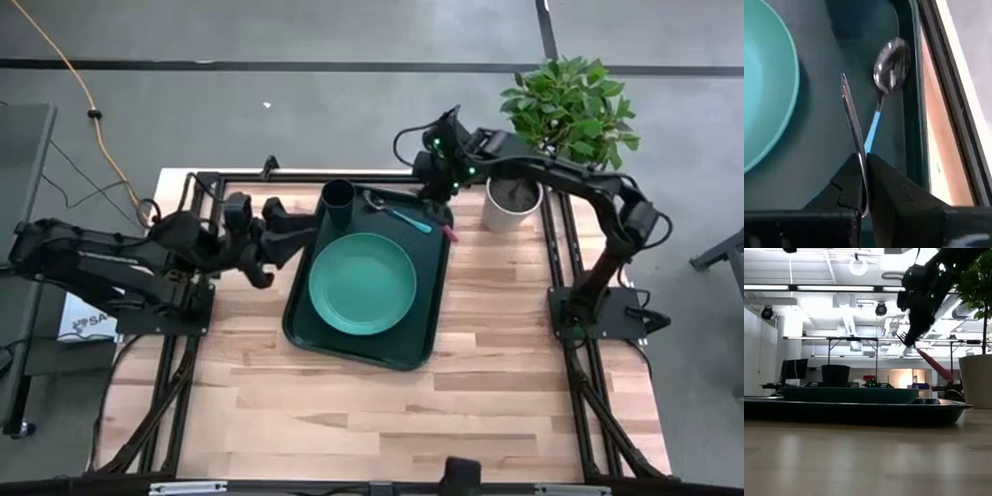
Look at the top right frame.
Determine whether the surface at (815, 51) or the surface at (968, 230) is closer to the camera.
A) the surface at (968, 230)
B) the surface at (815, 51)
A
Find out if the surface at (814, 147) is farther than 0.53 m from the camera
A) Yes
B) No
B
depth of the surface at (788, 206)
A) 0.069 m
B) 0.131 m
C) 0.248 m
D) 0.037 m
C
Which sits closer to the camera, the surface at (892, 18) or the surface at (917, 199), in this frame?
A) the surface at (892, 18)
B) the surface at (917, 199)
B
